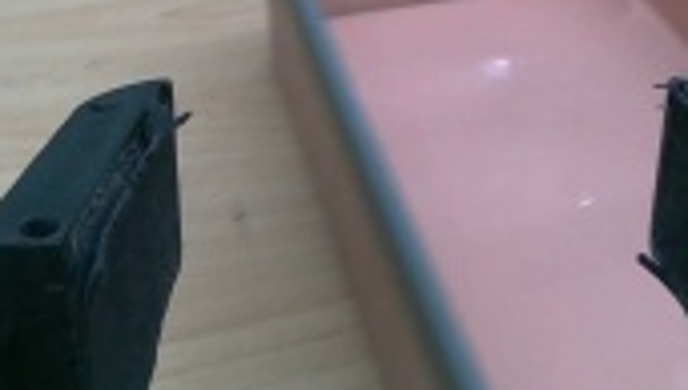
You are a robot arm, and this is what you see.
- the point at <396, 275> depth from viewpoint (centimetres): 18.6
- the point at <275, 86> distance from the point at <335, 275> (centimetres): 9.3
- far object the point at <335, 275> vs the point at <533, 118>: point at <533, 118>
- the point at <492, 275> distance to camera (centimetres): 28.6
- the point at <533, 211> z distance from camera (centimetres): 30.4
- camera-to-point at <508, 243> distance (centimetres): 29.5
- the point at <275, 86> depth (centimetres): 34.3
